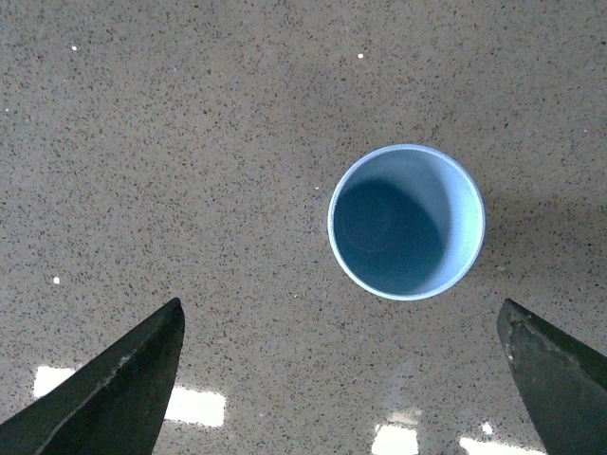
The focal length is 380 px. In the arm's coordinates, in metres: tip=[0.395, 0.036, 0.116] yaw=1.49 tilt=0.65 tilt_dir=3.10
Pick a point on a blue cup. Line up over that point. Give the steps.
Blue cup: pixel (408, 212)
Where the gripper would land: (317, 291)
Gap right in the picture ≈ 0.068 m
Gap up in the picture ≈ 0.061 m
Picture right, in the arm's axes = (cos(yaw), sin(yaw)) = (cos(1.49), sin(1.49)) = (0.081, 0.997)
Picture up, in the arm's axes = (-sin(yaw), cos(yaw)) = (-0.997, 0.081)
Move = gap right · picture right + gap up · picture up = 0.068 · (0.081, 0.997) + 0.061 · (-0.997, 0.081) = (-0.055, 0.073) m
New position = tip + move = (0.395, 0.036) + (-0.055, 0.073) = (0.340, 0.109) m
Length of the move = √((-0.055)² + 0.073²) = 0.091 m
Lined up before the move (within 0.02 m)? 0.091 ≥ 0.02, so no
